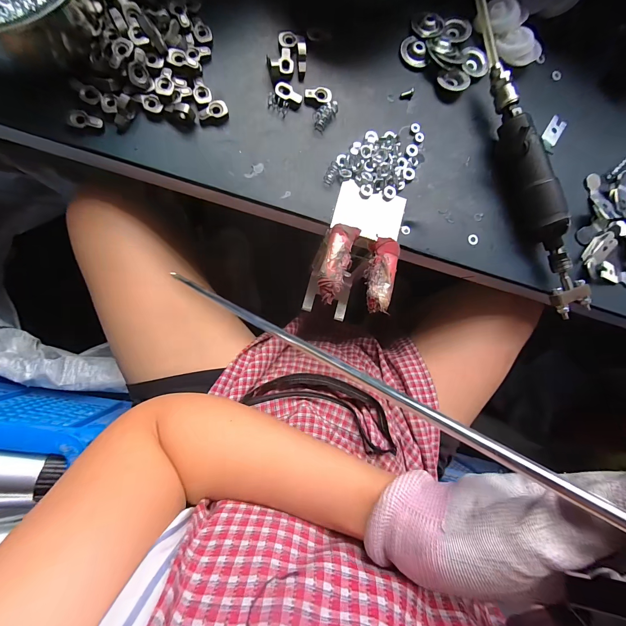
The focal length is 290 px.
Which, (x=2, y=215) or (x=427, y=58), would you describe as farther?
(x=2, y=215)

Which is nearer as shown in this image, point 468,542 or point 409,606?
point 468,542

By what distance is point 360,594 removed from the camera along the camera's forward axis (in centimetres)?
15.6

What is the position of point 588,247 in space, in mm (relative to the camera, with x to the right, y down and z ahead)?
(342, -81, 363)

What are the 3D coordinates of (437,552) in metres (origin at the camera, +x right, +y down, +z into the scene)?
(0.060, 0.115, 0.141)

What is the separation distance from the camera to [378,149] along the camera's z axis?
0.320m

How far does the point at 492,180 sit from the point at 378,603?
1.347 ft

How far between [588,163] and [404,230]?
0.292m

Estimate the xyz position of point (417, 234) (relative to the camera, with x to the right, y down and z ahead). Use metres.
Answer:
(0.118, -0.088, 0.330)

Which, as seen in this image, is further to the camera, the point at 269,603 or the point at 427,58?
the point at 427,58

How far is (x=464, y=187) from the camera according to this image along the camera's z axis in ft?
1.141

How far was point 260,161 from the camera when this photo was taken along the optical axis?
12.25 inches

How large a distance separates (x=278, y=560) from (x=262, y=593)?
1.9 centimetres

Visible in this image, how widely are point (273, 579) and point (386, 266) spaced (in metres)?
0.248

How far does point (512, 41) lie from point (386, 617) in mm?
562

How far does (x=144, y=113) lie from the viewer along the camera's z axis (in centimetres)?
29.1

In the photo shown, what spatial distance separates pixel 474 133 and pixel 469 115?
0.97 inches

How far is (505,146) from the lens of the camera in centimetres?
32.7

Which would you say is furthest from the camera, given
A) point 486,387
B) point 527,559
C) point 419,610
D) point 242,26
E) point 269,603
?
point 486,387

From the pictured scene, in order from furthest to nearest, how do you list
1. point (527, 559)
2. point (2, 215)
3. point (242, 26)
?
point (2, 215), point (242, 26), point (527, 559)

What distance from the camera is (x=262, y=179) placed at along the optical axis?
311 mm

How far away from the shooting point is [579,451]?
79.3 centimetres

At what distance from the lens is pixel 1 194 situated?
0.483 meters
